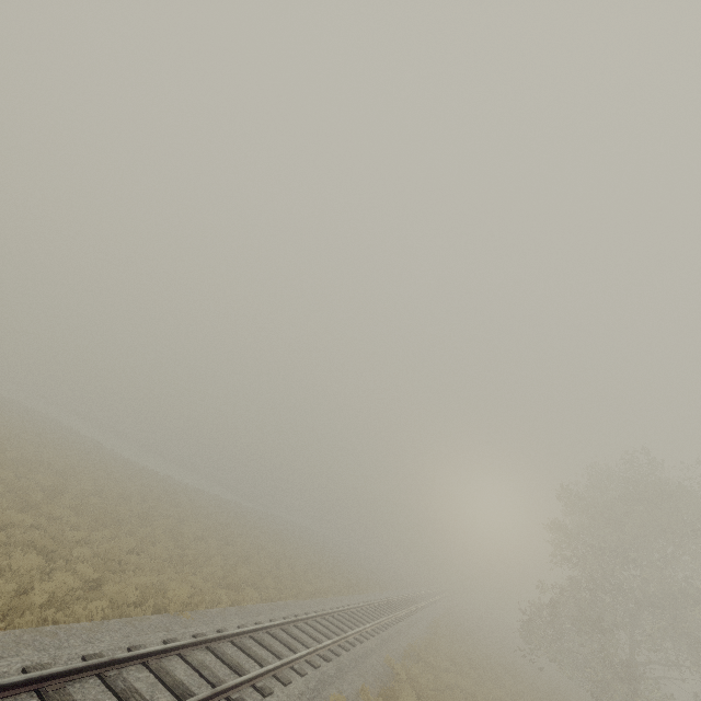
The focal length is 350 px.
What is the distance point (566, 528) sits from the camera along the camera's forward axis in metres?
25.7

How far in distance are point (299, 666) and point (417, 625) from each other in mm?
19512

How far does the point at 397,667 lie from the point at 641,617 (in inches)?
861

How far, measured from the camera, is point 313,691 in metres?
9.59

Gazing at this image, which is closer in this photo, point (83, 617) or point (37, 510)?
point (83, 617)

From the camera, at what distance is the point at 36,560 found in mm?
9609

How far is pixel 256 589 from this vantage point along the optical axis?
56.6ft

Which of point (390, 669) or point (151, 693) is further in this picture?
point (390, 669)

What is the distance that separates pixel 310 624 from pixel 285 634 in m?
2.38

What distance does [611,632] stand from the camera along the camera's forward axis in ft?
65.6

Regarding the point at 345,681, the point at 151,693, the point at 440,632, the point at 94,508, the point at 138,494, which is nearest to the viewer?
the point at 151,693

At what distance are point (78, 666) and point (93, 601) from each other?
4.18 metres

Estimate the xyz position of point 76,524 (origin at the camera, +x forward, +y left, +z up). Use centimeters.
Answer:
(1380, 1080, -683)

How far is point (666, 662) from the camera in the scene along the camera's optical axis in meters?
22.5

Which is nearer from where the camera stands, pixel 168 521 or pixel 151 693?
pixel 151 693

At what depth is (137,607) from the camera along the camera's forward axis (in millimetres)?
10312

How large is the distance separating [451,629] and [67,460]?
111 ft

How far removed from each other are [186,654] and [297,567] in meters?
18.3

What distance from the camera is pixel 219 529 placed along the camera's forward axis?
26344 mm

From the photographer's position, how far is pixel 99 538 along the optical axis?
1367 centimetres

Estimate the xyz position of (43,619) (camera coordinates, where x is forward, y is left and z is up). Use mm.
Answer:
(7969, 6985, -6114)

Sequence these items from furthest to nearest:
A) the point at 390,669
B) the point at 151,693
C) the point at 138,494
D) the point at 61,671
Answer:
the point at 138,494, the point at 390,669, the point at 151,693, the point at 61,671

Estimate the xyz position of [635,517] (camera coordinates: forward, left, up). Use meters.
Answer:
(24.89, -20.26, -11.86)
